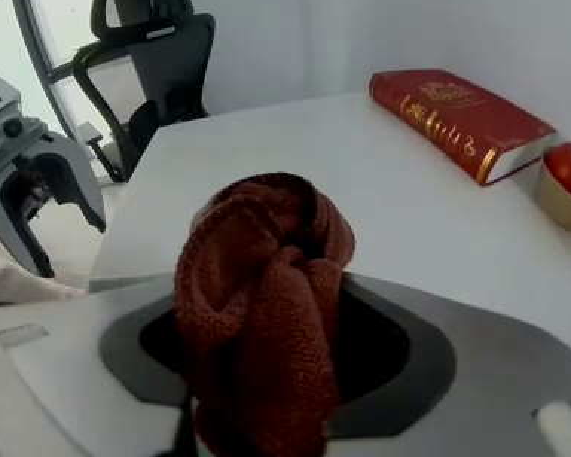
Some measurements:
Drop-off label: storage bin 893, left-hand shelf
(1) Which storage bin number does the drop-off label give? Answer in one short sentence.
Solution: The label gives storage bin number 893.
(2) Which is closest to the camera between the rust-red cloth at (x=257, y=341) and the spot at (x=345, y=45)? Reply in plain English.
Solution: The rust-red cloth at (x=257, y=341), I think.
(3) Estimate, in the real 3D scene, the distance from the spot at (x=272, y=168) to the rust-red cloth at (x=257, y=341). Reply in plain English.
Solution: 0.230 m or so.
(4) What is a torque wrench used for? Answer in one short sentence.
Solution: A torque wrench is used to tighten a nut or bolt to a specific torque.
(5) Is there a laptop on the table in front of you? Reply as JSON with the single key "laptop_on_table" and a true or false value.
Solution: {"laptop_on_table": false}
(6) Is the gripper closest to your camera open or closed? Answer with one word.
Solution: Closed
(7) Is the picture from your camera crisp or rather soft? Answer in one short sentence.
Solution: The picture is rather soft, with blurred edges and little fine detail.
